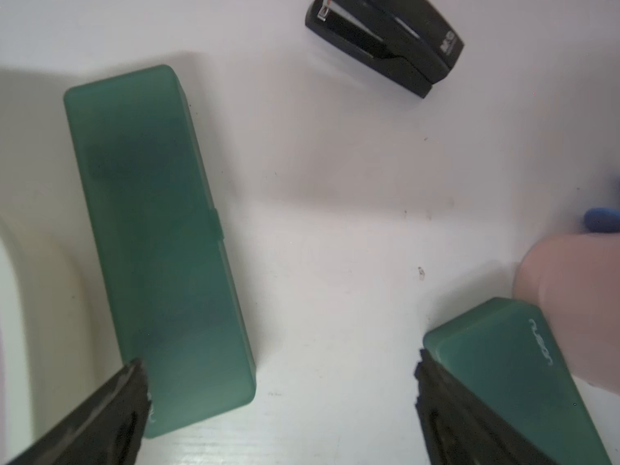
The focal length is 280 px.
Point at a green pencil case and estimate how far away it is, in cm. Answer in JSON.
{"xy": [154, 246], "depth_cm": 16.3}
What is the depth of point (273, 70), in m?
0.196
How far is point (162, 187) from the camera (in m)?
0.166
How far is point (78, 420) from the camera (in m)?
0.070
